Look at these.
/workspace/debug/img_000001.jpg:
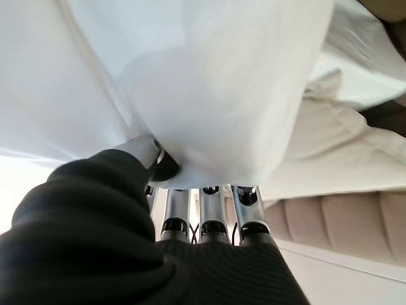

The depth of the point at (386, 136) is 376 mm.
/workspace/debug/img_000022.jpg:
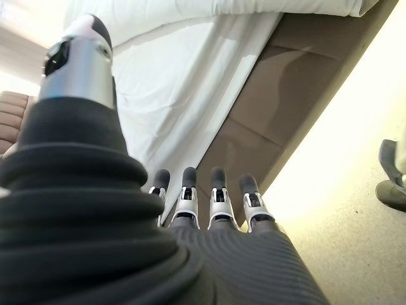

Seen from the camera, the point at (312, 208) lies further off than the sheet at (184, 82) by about 70 mm.
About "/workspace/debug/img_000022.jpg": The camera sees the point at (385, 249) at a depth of 413 mm.
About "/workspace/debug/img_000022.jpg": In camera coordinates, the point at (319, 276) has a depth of 486 mm.
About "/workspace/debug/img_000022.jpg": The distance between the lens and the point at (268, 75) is 469 mm.
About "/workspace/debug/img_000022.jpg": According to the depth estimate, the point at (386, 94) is 470 mm from the camera.
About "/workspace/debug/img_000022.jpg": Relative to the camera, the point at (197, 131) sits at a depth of 532 mm.
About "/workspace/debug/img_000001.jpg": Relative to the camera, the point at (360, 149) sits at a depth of 392 mm.
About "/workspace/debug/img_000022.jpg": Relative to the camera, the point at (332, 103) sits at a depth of 432 mm.
